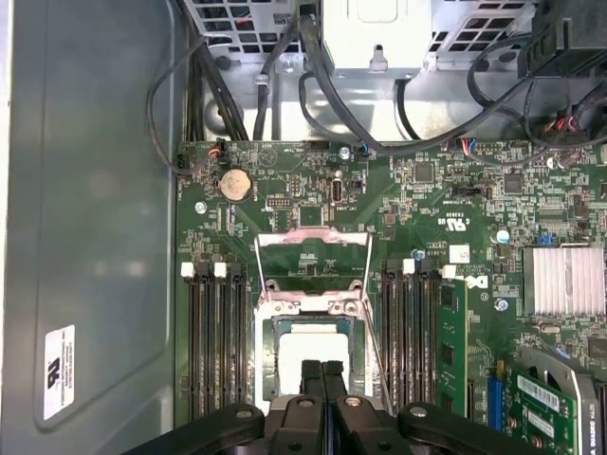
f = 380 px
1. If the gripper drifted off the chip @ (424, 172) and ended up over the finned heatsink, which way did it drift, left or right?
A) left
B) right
B) right
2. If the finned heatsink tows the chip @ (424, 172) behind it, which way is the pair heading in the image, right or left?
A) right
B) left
A) right
